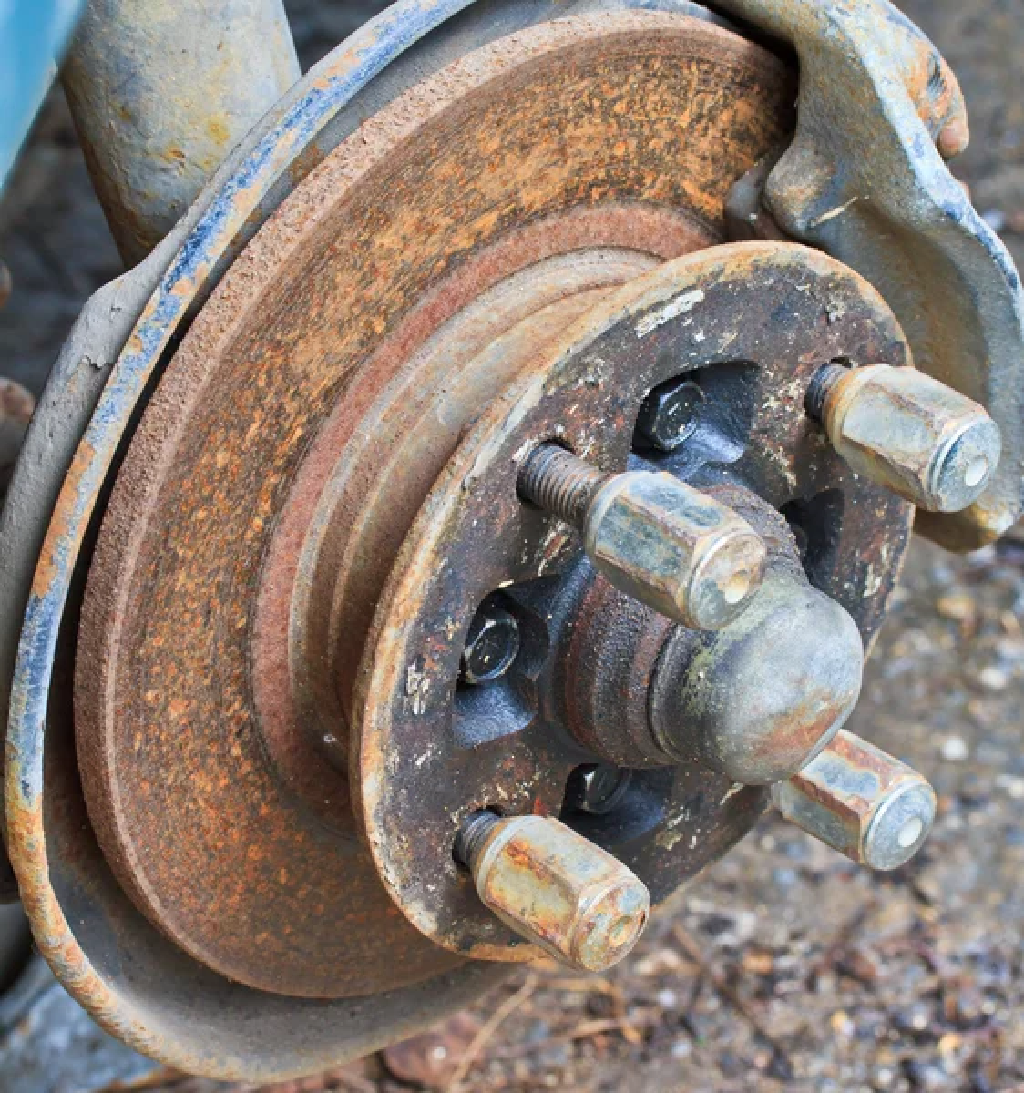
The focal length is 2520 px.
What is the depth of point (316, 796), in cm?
55.2
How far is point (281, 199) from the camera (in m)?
0.496
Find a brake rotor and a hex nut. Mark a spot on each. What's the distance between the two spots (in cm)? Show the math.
Brake rotor: at (323, 472), depth ≈ 51.7 cm
Hex nut: at (558, 889), depth ≈ 50.6 cm
Difference in the image plane ≈ 9.7 cm
Depth difference = 51.7 − 50.6 = 1.1 cm
Distance = √(difference in the image plane² + depth difference²) = √(9.7² + 1.1²) = 9.8 cm
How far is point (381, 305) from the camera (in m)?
0.510
